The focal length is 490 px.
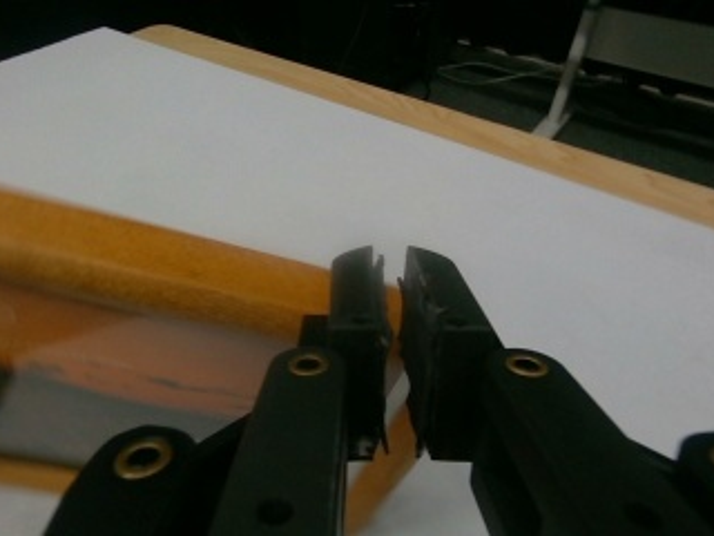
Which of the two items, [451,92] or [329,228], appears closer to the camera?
[329,228]

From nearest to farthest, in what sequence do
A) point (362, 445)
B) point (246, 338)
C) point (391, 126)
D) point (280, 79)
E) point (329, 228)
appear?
point (362, 445)
point (246, 338)
point (329, 228)
point (391, 126)
point (280, 79)

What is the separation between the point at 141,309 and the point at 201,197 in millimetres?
281

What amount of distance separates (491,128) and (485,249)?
0.20m

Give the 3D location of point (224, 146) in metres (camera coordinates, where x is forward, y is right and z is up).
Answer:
(0.410, -0.113, 0.104)

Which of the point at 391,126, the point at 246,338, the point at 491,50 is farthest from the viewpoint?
the point at 491,50

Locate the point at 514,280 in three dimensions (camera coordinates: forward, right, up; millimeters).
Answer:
(309, 99, -8)

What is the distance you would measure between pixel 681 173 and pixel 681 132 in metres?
0.27

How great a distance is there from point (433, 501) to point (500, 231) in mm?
194

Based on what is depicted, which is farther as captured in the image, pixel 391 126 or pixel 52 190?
pixel 391 126

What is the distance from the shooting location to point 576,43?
145.9 centimetres

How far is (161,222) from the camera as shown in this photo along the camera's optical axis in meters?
0.34

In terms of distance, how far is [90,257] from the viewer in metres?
0.09

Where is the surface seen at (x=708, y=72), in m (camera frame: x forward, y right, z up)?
(1.360, 0.968, 0.539)

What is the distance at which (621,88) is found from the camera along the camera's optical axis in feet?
6.42

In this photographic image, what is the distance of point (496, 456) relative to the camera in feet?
0.23

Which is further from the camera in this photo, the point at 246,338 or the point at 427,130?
the point at 427,130

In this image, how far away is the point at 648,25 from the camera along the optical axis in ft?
4.46

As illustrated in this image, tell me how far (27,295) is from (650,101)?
2.25 meters

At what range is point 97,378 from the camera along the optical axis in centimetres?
10.1

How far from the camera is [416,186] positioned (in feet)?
1.24

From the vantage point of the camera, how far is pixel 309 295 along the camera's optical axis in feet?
0.34

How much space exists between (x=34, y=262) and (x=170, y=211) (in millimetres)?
271
